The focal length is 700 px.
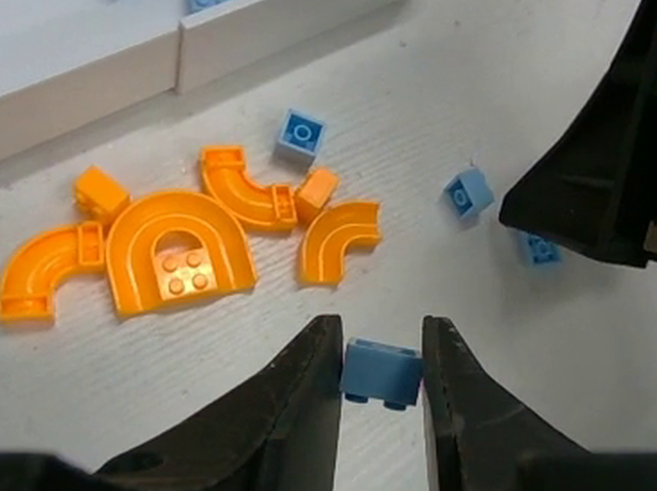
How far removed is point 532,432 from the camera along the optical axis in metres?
0.08

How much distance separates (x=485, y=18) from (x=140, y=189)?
18.3 cm

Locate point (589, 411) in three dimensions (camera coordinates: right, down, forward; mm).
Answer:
(107, 69, 277)

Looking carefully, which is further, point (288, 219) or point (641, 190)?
point (288, 219)

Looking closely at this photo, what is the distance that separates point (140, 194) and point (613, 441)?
0.684 feet

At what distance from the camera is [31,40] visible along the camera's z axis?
0.886ft

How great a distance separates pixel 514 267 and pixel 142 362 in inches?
5.94

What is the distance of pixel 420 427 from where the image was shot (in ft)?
0.85

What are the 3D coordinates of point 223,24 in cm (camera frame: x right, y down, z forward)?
(-3.6, -7.7, 25.1)

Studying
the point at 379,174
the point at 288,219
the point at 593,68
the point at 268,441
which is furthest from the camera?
the point at 593,68

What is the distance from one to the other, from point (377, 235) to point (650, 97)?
0.11 metres

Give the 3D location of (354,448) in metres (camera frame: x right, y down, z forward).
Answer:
(0.010, 0.073, 0.250)

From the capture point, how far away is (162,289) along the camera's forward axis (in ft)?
0.80

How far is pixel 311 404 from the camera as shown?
4.33 inches

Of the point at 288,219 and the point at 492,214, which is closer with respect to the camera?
the point at 288,219

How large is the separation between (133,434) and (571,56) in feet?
0.87

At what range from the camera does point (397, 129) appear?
0.30 m

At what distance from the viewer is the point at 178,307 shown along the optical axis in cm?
25.3

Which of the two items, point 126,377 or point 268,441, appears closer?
point 268,441

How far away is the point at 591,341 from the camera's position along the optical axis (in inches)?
11.33

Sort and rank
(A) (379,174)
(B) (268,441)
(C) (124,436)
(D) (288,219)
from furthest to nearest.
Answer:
(A) (379,174), (D) (288,219), (C) (124,436), (B) (268,441)

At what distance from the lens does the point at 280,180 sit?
0.916 feet

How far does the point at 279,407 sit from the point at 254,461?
19 millimetres
